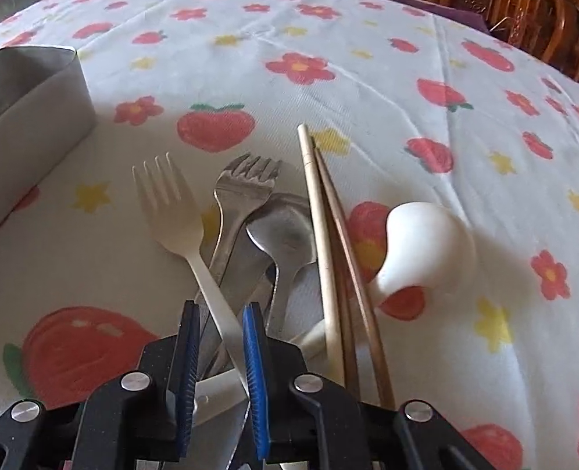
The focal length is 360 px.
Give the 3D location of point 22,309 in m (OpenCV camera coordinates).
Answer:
(-0.122, 0.036, 0.130)

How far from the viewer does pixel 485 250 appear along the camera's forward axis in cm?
18.0

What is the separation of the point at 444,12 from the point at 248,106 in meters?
0.931

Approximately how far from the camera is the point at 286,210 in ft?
0.568

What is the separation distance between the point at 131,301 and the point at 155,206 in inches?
1.84

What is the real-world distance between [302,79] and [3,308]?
0.836 ft

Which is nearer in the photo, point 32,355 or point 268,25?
point 32,355

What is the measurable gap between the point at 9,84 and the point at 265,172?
232 millimetres

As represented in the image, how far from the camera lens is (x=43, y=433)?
0.180 ft

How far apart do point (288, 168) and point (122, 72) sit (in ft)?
0.591

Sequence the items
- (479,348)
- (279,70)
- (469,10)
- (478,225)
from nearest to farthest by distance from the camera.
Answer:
1. (479,348)
2. (478,225)
3. (279,70)
4. (469,10)

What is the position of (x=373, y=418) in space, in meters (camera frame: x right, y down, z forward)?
(0.022, 0.044, 0.077)

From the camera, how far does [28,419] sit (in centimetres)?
5.4

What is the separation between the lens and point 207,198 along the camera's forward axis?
181 mm

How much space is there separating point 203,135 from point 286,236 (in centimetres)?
9.5

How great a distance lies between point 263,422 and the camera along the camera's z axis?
0.240 ft

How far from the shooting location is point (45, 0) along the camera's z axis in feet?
1.489

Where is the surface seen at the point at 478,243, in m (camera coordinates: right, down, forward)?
(0.108, 0.005, 0.183)

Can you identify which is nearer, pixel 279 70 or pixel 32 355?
pixel 32 355

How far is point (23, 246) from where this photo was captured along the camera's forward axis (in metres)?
0.149

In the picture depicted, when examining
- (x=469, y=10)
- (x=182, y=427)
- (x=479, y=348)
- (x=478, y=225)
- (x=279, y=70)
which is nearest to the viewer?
(x=182, y=427)

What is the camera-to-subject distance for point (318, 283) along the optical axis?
15.8 cm

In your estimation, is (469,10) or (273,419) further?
(469,10)
